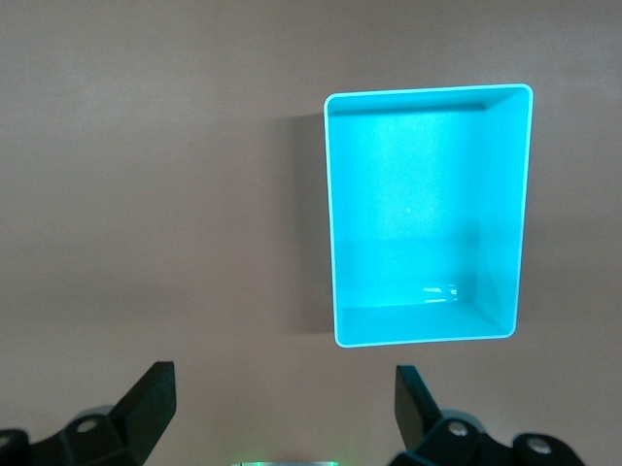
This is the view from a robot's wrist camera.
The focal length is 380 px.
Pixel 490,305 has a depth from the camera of 542mm.
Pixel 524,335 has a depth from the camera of 609mm.
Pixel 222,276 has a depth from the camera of 581mm.
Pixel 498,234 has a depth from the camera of 511mm.
